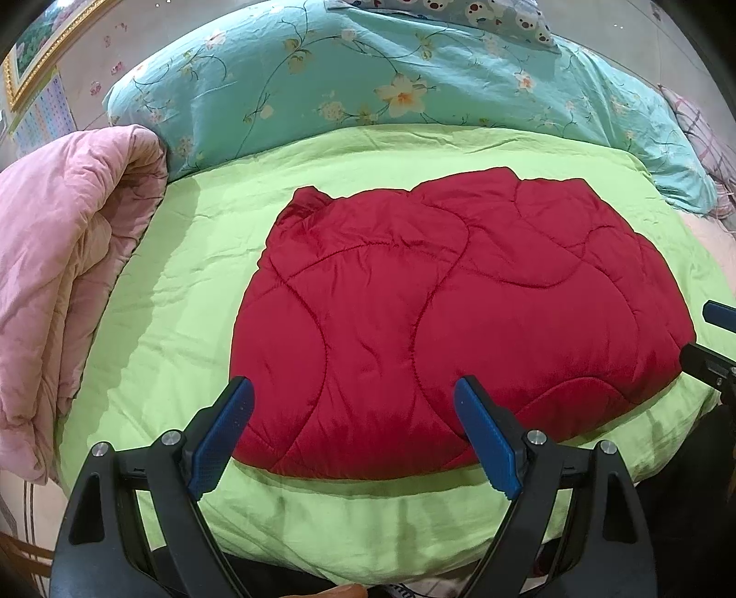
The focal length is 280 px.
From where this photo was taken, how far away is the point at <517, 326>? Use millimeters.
I'd say 170 millimeters.
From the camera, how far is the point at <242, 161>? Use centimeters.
Close to 54.6 centimeters.
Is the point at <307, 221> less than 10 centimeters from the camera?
no
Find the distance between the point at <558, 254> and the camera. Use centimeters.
That's 19.8 centimeters.
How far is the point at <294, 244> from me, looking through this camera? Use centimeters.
About 26.8 centimeters.
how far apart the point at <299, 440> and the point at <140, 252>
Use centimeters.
Looks like 53.6 centimeters.
